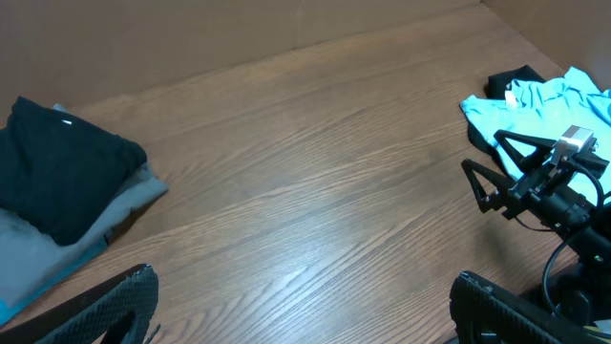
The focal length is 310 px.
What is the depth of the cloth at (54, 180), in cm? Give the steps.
True size ~ 18.7 cm
Edges: (32, 224), (85, 121)
Size in the image = sqrt((85 - 32)**2 + (224 - 121)**2) = 116 px
Distance = focal length * true size / size in the image = 310 * 18.7 / 116 = 50.0 cm
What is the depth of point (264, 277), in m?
0.538
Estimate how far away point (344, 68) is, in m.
0.813
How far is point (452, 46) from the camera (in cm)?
89.1
